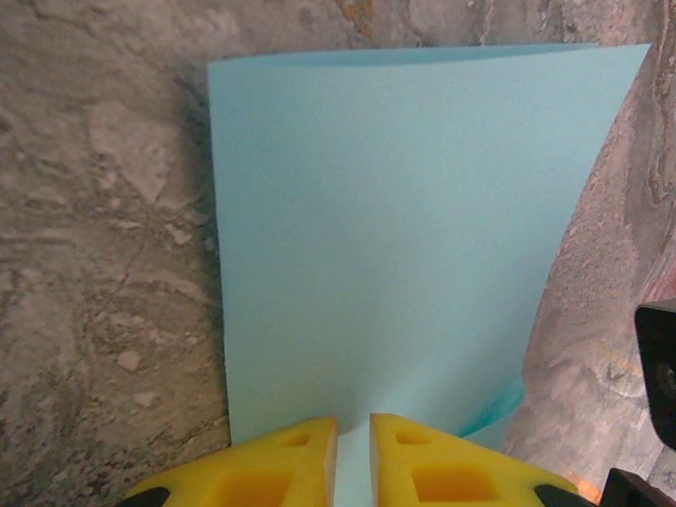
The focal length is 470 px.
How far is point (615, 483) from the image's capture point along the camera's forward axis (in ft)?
0.495

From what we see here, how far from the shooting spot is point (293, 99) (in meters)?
0.059

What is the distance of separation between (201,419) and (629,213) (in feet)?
0.517

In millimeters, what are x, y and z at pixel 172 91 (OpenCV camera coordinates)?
(-18, -17, 51)

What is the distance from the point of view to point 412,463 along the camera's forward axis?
6.9 cm

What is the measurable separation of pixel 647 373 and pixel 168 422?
140 millimetres

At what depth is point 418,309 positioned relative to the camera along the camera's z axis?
96mm

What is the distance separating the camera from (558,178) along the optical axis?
11.3 centimetres

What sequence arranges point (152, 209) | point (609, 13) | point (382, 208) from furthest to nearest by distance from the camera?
point (609, 13) > point (382, 208) > point (152, 209)

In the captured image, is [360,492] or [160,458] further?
[360,492]

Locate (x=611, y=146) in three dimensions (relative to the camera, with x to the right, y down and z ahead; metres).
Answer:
(0.078, -0.030, 0.132)

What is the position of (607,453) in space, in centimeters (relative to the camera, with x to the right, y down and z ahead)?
(18.0, 13.4, 30.6)

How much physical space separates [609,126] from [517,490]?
101 millimetres

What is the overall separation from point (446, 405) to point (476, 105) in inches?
3.05

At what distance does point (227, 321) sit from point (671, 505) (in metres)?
0.149

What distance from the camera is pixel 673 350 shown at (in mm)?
126

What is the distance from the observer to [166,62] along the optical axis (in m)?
0.049

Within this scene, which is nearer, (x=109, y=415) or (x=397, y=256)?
(x=109, y=415)

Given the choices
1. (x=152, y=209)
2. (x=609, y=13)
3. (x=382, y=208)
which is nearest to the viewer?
(x=152, y=209)

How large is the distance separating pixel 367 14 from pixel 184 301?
0.149 feet

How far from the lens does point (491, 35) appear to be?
81 millimetres

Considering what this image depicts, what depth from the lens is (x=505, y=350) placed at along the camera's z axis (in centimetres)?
13.4
